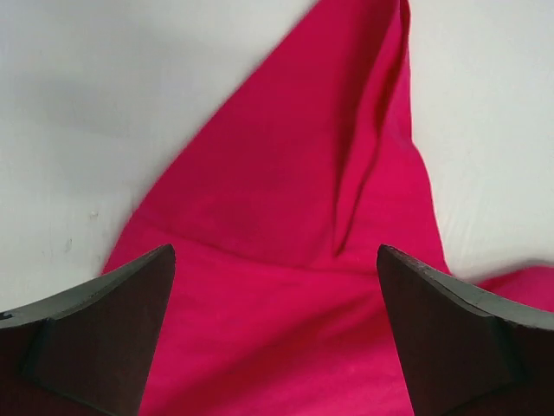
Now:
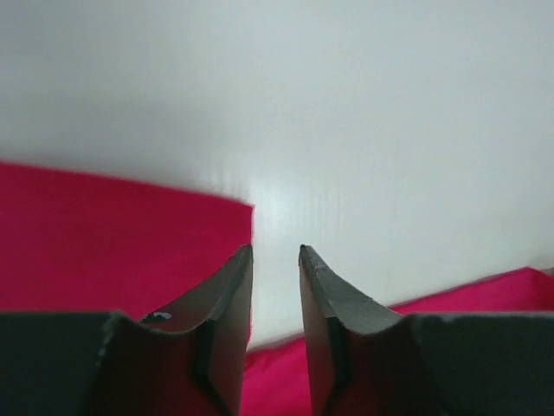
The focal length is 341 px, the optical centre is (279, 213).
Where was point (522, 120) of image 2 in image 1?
out of view
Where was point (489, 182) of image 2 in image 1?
out of view
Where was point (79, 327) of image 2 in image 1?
on the gripper
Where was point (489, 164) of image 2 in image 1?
out of view
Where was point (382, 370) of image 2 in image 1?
on the gripper
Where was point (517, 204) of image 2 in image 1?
out of view
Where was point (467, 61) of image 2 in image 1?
out of view
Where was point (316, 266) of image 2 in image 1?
on the gripper
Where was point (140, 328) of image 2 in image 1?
on the gripper
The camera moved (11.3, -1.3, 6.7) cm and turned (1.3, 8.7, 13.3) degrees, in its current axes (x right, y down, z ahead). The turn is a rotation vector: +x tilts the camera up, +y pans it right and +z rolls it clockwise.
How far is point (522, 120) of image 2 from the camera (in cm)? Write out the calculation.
Same point in image 1: out of view, so can't triangulate
Depth ≈ 28.9 cm
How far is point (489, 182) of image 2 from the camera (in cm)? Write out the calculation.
Same point in image 1: out of view, so can't triangulate
Depth ≈ 28.2 cm
